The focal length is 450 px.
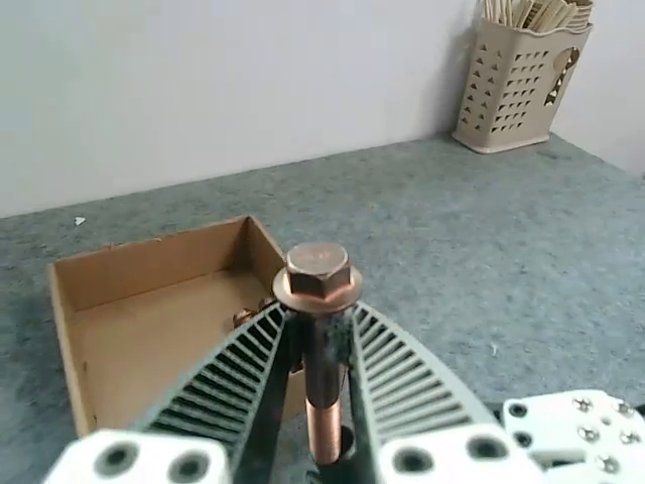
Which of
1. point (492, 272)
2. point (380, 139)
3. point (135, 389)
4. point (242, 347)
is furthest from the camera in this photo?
point (380, 139)

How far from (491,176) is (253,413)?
1.816 feet

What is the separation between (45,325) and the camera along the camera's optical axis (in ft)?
1.096

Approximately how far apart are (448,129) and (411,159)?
0.377 ft

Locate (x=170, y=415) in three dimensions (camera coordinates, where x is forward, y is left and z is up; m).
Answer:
(0.087, 0.029, -0.033)

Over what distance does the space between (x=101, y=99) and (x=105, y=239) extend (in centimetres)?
12.6

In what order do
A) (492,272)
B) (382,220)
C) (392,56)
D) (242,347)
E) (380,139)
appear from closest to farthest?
(242,347) → (492,272) → (382,220) → (392,56) → (380,139)

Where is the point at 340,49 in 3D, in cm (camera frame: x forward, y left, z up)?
(50.6, -1.8, 21.3)

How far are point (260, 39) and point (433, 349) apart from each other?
0.336 meters

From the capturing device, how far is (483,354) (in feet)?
1.143

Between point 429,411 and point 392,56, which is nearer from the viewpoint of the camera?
point 429,411

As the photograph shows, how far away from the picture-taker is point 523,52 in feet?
1.803

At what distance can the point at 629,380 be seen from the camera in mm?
340

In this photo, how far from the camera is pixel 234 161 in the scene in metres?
0.519

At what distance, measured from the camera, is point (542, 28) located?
1.855 feet

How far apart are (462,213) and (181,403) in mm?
457

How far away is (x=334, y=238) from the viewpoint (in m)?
0.446

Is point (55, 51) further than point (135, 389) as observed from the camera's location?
Yes

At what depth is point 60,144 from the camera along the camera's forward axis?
41.6 centimetres

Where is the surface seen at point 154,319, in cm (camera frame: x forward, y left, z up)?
(34.3, 12.7, -5.7)

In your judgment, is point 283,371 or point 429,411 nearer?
point 429,411

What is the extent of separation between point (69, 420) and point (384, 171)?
0.417m

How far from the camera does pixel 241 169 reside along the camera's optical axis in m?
0.529
